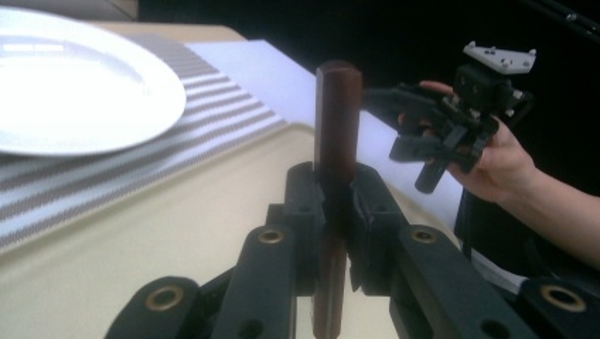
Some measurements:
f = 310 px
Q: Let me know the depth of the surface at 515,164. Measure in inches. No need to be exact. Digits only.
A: 12
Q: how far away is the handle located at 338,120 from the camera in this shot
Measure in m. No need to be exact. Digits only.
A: 0.08
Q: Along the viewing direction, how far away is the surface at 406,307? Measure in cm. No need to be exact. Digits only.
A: 7
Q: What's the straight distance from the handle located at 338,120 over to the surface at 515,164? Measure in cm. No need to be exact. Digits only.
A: 30
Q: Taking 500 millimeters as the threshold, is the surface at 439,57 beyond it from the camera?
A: yes
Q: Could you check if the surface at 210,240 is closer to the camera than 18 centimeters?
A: no
